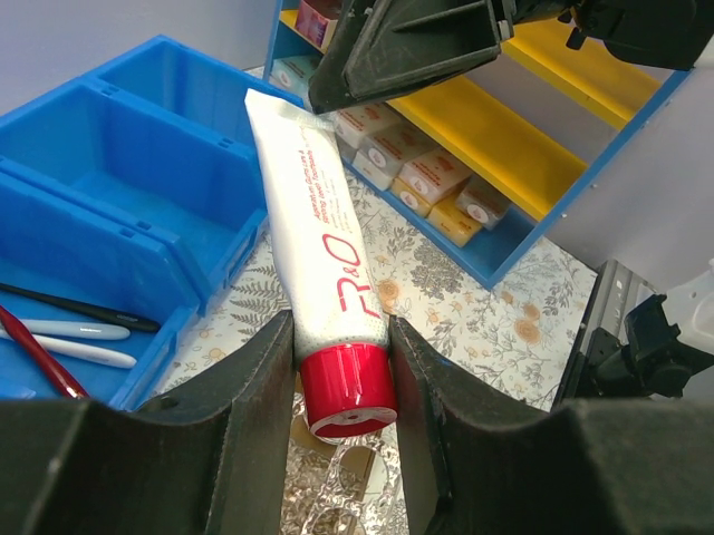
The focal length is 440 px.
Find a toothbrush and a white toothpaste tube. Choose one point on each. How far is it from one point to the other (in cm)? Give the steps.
Toothbrush: pixel (75, 329), depth ≈ 38.9 cm
White toothpaste tube: pixel (318, 247), depth ≈ 14.4 cm
Gap across the image ≈ 24.3 cm
Depth gap = 38.9 - 14.4 = 24.5 cm
Distance = √(gap across the image² + depth gap²) = √(24.3² + 24.5²) = 34.5 cm
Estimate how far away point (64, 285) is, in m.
0.421
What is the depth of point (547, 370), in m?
0.559
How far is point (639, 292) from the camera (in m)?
0.738
